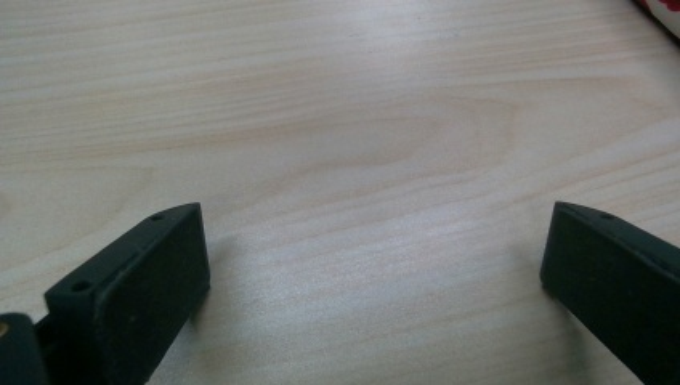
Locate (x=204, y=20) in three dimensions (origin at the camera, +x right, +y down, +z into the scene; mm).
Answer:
(-58, -73, 147)

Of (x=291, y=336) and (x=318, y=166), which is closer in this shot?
(x=291, y=336)

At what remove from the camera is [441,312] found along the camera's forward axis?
0.304 ft

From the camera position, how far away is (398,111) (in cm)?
12.5

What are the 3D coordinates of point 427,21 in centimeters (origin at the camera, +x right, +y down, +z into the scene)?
(3.7, -7.3, 14.7)

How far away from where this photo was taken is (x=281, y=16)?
0.485ft

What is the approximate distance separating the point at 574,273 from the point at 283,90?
0.106 meters

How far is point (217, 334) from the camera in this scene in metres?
0.090

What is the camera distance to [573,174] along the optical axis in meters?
0.113

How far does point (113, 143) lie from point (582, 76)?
0.174m

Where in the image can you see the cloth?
(661, 13)

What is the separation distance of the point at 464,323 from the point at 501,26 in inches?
4.85

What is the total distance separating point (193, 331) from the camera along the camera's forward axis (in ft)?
0.295

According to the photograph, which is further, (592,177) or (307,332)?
(592,177)

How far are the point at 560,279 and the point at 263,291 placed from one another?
7.4 cm

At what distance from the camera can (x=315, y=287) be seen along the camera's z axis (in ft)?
0.314

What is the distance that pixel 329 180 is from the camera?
0.366 feet

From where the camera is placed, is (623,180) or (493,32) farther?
(493,32)
